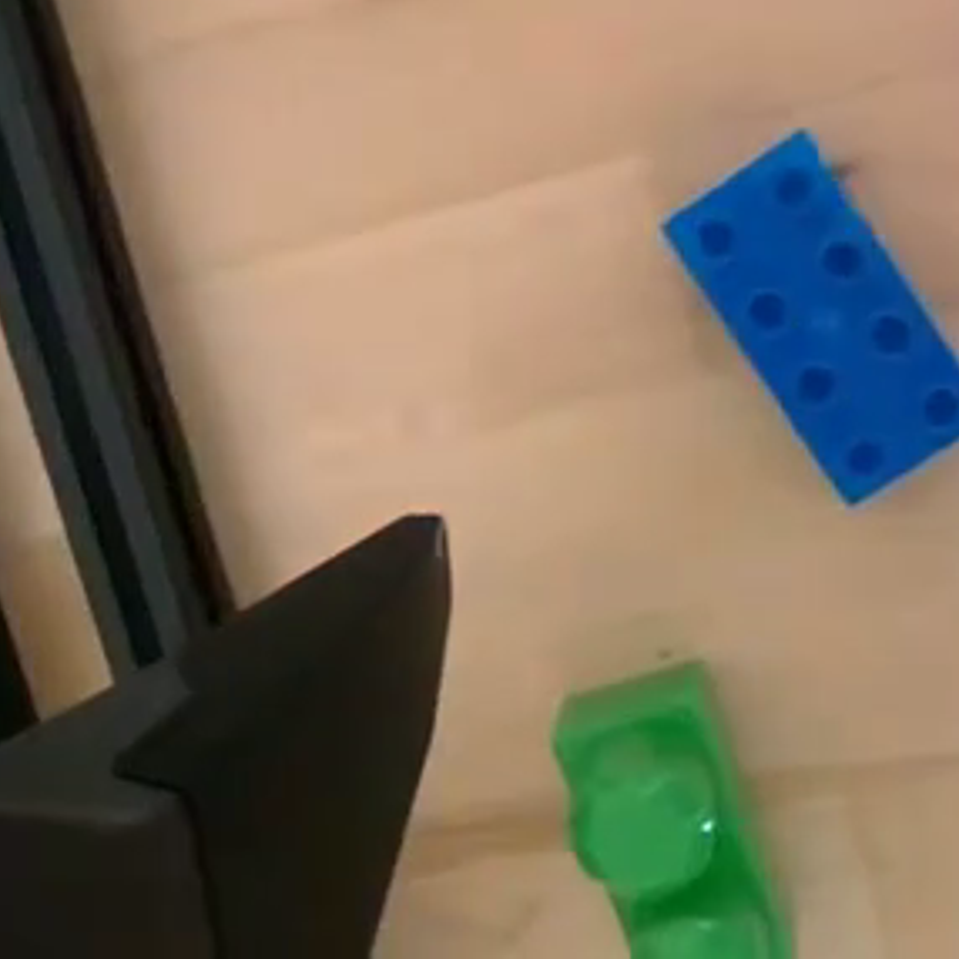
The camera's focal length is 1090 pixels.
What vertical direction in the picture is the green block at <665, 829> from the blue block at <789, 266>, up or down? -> down
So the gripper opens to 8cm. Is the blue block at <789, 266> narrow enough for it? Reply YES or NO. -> YES
